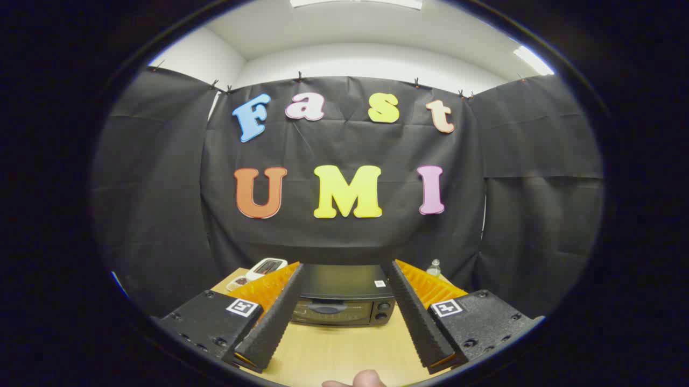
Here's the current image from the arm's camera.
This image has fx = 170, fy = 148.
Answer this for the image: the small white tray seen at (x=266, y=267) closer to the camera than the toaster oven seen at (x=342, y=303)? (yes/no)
no

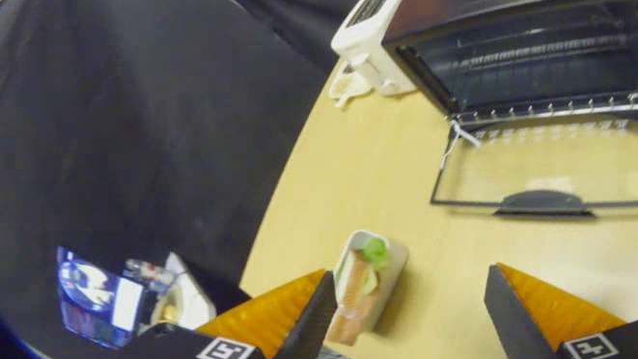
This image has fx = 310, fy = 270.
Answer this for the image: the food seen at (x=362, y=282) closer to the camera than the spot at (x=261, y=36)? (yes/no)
yes

